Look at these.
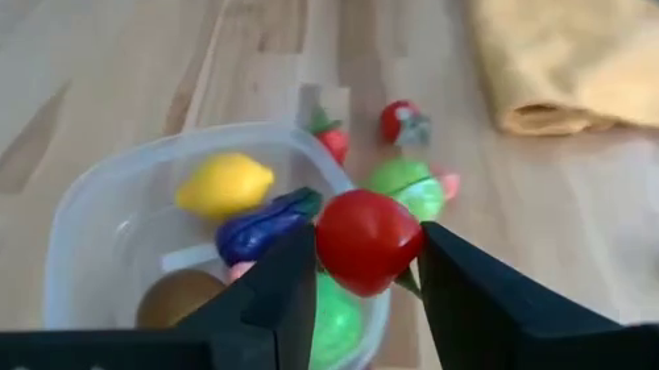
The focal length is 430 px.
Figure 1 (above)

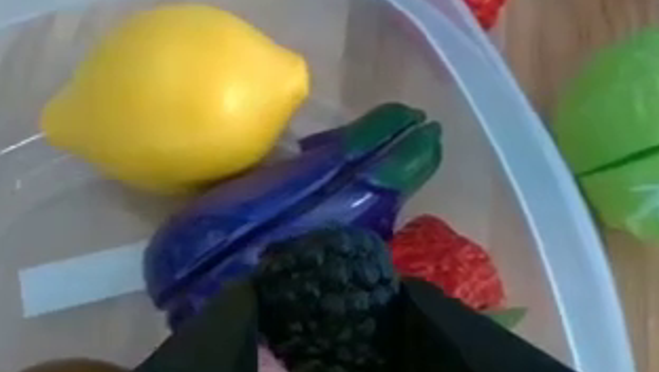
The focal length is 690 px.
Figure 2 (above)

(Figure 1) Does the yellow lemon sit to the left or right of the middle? left
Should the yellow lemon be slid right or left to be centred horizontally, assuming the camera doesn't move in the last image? right
